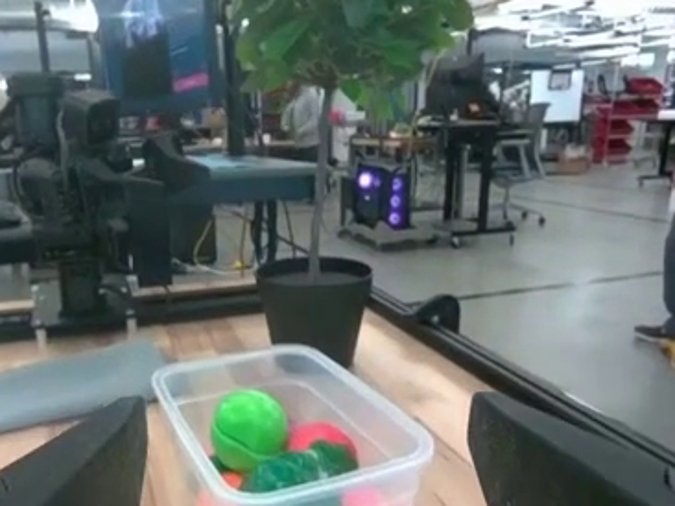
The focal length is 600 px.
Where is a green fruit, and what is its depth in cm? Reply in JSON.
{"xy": [248, 429], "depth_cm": 36.3}
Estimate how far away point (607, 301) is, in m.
3.54
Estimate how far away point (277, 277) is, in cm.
63.3
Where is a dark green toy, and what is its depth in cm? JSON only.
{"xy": [297, 468], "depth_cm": 30.4}
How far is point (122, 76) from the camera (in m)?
1.32
